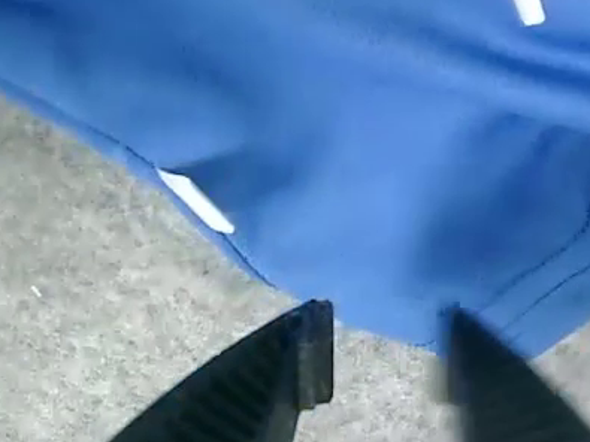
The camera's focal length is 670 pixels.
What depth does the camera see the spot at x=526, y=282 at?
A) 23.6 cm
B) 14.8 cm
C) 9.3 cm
B
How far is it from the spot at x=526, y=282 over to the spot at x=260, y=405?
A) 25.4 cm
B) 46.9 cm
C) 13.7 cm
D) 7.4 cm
D
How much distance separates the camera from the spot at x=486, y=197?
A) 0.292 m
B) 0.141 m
B
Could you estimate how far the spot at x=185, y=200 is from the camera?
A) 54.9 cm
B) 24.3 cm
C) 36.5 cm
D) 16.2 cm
D
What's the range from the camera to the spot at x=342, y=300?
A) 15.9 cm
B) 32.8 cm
A
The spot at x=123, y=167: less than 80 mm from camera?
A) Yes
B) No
B
